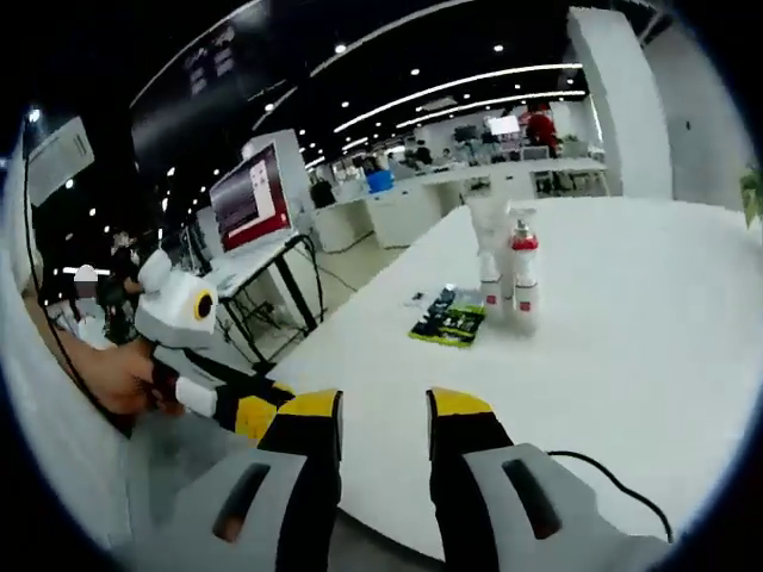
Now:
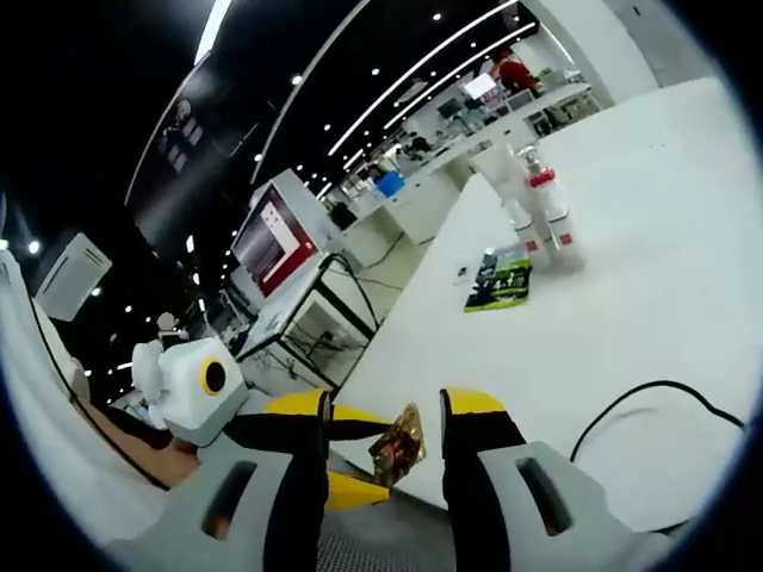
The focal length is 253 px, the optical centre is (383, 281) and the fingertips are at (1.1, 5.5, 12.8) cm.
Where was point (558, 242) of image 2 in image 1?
[517, 305]
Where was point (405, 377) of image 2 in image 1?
[335, 377]
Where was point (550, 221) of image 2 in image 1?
[517, 285]
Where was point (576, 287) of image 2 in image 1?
[520, 350]
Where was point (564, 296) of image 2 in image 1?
[506, 353]
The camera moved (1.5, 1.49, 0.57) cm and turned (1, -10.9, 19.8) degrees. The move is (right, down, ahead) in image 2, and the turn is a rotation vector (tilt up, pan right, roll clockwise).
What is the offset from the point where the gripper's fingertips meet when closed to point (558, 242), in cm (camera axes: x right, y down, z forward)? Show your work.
Match in image 1: (517, 305)
Lens distortion: too large to triangulate
Estimated depth ≈ 25.7 cm
Right of the camera ≈ 21.7 cm
Down from the camera ≈ -4.9 cm
Offset = (right, down, depth) - fingertips = (21.7, -4.9, 25.7) - (1.1, 5.5, 12.8) = (20.6, -10.4, 12.9) cm
Would closing now pinch that exact spot? no
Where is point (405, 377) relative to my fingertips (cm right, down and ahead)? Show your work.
Match in image 1: (335, 377)
Lens distortion: too large to triangulate
Estimated depth ≈ 36.0 cm
Right of the camera ≈ 3.3 cm
Down from the camera ≈ 14.3 cm
Offset = (right, down, depth) - fingertips = (3.3, 14.3, 36.0) - (1.1, 5.5, 12.8) = (2.2, 8.8, 23.2) cm
Would closing now pinch that exact spot? no
